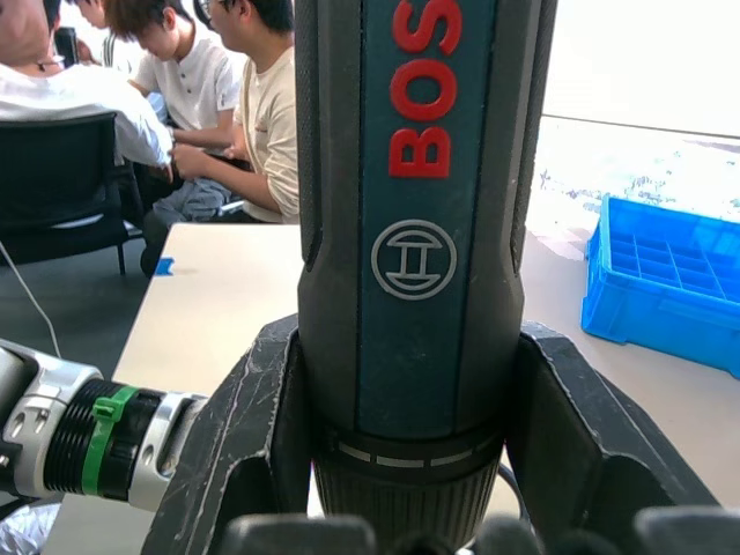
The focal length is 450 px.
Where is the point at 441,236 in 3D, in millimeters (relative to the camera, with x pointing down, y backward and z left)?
(-6, -61, -9)

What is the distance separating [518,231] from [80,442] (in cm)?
23.9

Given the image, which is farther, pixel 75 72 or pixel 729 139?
pixel 75 72

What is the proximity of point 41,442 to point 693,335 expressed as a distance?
1.764 feet

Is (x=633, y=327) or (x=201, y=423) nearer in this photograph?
(x=201, y=423)

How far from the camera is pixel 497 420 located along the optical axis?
0.253 feet

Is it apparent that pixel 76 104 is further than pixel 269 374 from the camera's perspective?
Yes

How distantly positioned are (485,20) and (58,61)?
1357 mm

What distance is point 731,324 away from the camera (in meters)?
0.427

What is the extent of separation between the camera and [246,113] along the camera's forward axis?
1.113 metres

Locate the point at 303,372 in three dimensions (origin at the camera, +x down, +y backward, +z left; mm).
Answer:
(16, -75, 11)

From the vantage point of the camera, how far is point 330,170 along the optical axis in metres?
0.061

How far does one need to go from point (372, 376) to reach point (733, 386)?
0.520 metres

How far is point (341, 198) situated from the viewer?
0.061 meters

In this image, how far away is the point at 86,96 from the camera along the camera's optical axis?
1061 mm

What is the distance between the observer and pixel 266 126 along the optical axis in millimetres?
1045

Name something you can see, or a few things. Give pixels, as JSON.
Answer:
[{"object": "table", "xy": [220, 301]}]

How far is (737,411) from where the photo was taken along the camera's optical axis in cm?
40.2
